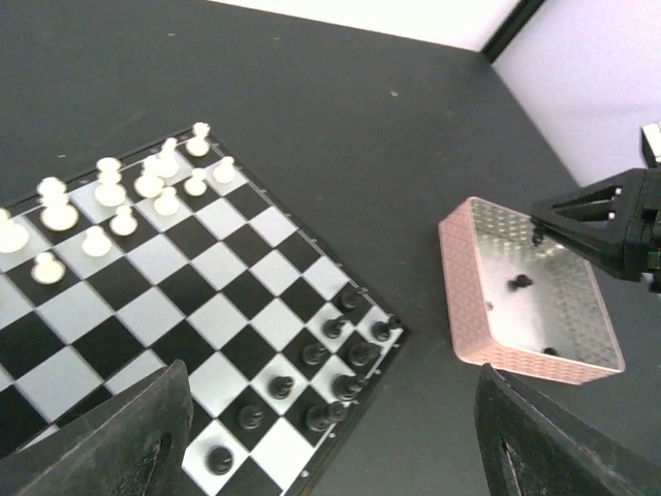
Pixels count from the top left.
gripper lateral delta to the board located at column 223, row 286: 0.085 metres left.
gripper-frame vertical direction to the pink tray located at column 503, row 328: Down.
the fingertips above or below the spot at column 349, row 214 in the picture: Below.
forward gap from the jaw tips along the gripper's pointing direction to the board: 0.192 metres.
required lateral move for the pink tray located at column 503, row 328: Right.
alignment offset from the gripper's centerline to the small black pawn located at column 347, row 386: 0.008 metres right and 0.144 metres down.
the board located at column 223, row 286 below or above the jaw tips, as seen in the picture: Above.
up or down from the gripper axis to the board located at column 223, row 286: Down.
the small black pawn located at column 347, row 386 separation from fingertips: 0.208 metres.
